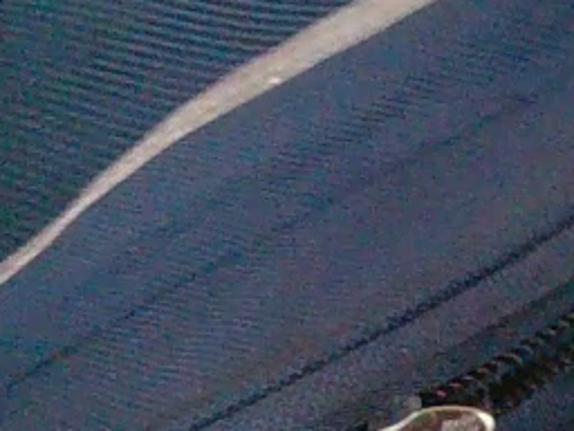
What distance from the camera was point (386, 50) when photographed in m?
0.12

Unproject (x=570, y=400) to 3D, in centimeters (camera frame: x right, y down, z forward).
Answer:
(3.8, 2.5, 11.4)

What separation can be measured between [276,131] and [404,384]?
0.134 feet

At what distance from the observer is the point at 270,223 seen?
12.3 centimetres

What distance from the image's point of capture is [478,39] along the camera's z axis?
118 mm

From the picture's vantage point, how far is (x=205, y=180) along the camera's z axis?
4.90 inches

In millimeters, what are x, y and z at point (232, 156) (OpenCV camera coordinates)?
(-7, -8, 124)

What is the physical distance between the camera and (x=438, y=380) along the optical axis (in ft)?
0.34

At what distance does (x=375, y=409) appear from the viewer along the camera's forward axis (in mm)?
104

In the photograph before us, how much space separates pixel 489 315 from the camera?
0.10 metres

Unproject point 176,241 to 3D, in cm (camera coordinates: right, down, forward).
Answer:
(-1.5, 0.4, 12.5)

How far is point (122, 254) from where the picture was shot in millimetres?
126

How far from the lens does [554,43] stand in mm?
113

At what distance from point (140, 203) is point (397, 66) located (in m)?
0.04
